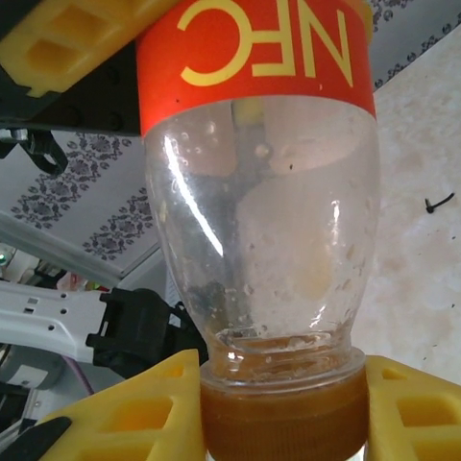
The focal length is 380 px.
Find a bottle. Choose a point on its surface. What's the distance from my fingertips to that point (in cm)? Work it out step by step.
Where the fingertips would meet: pixel (279, 377), depth ≈ 9.3 cm
Bottle: pixel (258, 109), depth ≈ 6.8 cm
Ahead = object depth - fingertip depth = 6.8 - 9.3 = -2.5 cm
Right of the fingertips ≈ -0.4 cm
Down from the fingertips ≈ -5.8 cm
Straight-line distance = √(ahead² + right² + down²) = √((-2.5)² + (-0.4)² + (-5.8)²) = 6.3 cm
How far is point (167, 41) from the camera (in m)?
0.072
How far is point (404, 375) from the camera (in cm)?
7.9
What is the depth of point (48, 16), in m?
0.064
